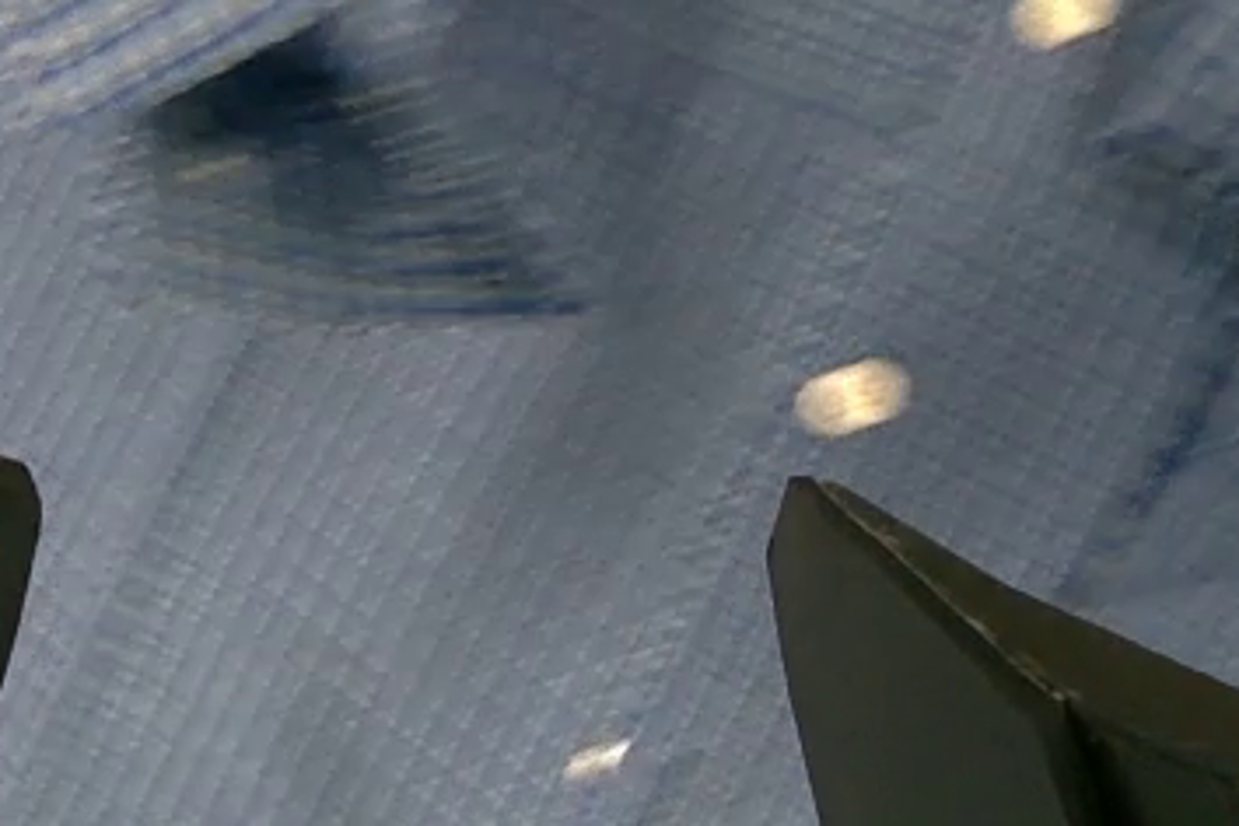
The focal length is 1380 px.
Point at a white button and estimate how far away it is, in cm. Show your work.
Pixel: (845, 404)
Opposite edges: (799, 417), (908, 380)
Apparent size = sqrt((908 - 799)^2 + (417 - 380)^2) = 115 px
Actual size: about 2.2 cm
Depth = focal length * actual size / apparent size = 1380 * 2.2 / 115 = 26.4 cm
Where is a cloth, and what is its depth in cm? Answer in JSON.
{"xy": [393, 817], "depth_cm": 29.1}
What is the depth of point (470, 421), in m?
0.292
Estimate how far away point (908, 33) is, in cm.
26.8
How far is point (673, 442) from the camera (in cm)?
28.0
